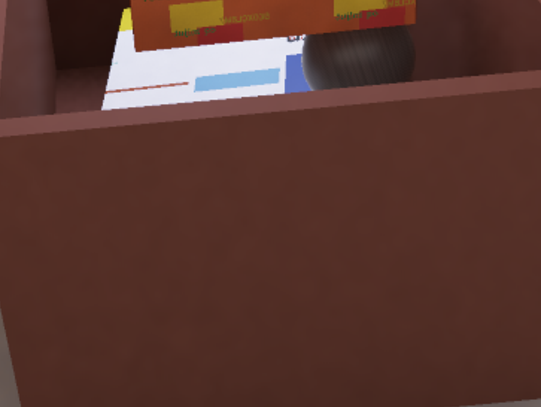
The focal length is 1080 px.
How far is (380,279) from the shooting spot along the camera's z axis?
56.6cm

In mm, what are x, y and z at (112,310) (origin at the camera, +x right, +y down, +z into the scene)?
(-81, 55, 552)

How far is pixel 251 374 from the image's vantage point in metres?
0.60

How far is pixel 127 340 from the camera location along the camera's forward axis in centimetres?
56.8

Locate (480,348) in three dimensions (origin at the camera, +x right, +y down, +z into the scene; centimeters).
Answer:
(11.4, 7.8, 61.2)

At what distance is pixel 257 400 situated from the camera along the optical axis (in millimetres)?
614

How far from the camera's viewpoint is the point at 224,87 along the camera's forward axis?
0.75 metres

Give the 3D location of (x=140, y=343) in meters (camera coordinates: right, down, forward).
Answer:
(-0.068, 0.074, 0.571)

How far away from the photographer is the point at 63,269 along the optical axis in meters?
0.53

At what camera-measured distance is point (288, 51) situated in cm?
76.1

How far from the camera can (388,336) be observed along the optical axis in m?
0.59

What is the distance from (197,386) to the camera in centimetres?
60.0
